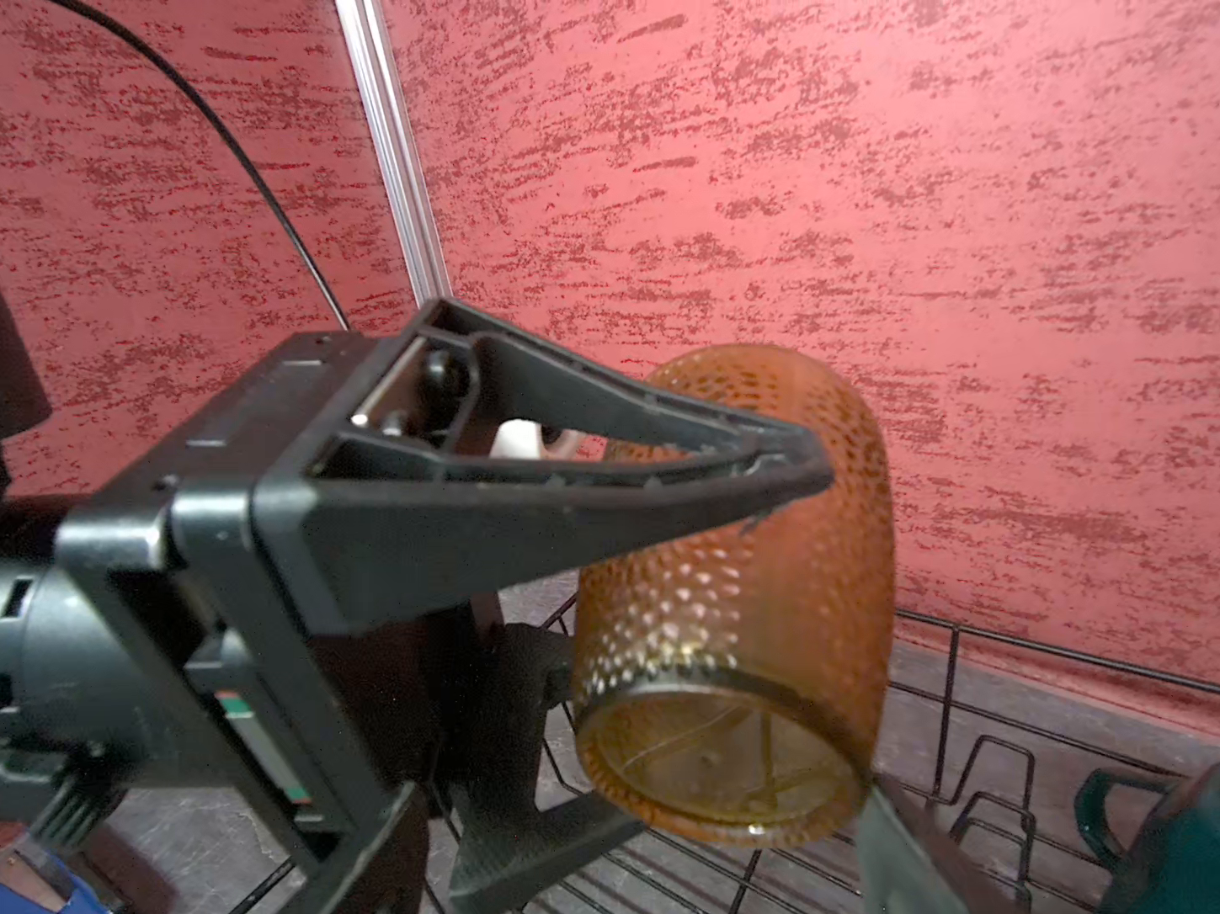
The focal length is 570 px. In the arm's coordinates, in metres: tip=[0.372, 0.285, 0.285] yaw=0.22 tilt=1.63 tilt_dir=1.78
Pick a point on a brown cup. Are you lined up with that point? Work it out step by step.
Brown cup: pixel (737, 613)
Going straight down, the gripper lands at: (626, 815)
Error right in the image ≈ 0.022 m
Error up in the image ≈ 0.005 m
Image right, in the arm's axes = (cos(yaw), sin(yaw)) = (cos(0.22), sin(0.22)) = (0.976, 0.218)
Image up, in the arm's axes = (-sin(yaw), cos(yaw)) = (-0.218, 0.976)
Move = error right × image right + error up × image up = 0.022 × (0.976, 0.218) + 0.005 × (-0.218, 0.976) = (0.020, 0.010) m
Goal = tip + move = (0.372, 0.285) + (0.020, 0.010) = (0.392, 0.295) m
Distance to move = √(0.020² + 0.010²) = 0.022 m
Lined up (within 0.02 m)? 0.022 ≥ 0.02, so no
